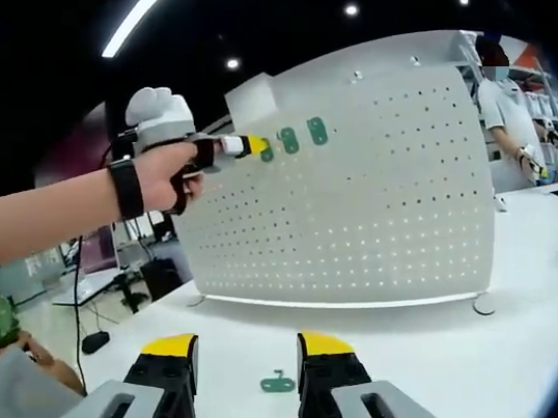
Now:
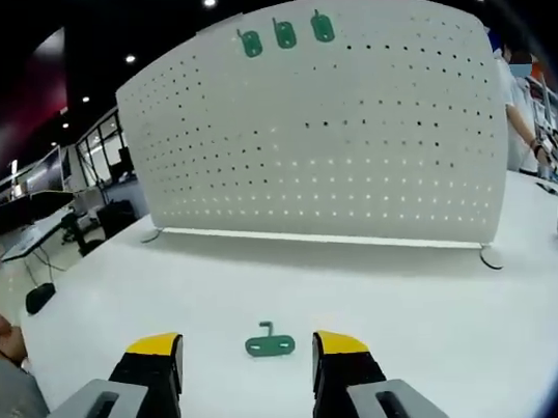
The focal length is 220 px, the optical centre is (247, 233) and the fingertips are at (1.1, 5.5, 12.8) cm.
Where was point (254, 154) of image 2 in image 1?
[284, 227]
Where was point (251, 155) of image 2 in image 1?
[282, 228]
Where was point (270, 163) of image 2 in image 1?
[297, 234]
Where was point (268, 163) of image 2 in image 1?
[296, 234]
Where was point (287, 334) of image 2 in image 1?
[292, 378]
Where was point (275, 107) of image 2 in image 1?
[298, 188]
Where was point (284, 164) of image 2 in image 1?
[308, 234]
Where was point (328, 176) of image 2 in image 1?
[343, 243]
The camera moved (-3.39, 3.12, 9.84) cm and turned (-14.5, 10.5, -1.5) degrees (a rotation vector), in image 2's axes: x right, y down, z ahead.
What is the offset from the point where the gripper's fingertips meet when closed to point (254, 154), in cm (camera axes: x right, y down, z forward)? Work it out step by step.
Match in image 1: (284, 227)
Lens distortion: too large to triangulate
Depth: about 31.4 cm
Right of the camera: about 1.1 cm
Down from the camera: about -11.9 cm
Offset = (right, down, depth) - fingertips = (1.1, -11.9, 31.4) - (1.1, 5.5, 12.8) = (0.0, -17.4, 18.6) cm
Between the fingers? no
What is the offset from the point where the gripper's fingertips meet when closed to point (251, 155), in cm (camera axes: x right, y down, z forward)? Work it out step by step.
Match in image 1: (282, 228)
Lens distortion: too large to triangulate
Depth: about 31.7 cm
Right of the camera: about 0.6 cm
Down from the camera: about -11.8 cm
Offset = (right, down, depth) - fingertips = (0.6, -11.8, 31.7) - (1.1, 5.5, 12.8) = (-0.5, -17.3, 18.9) cm
Between the fingers? no
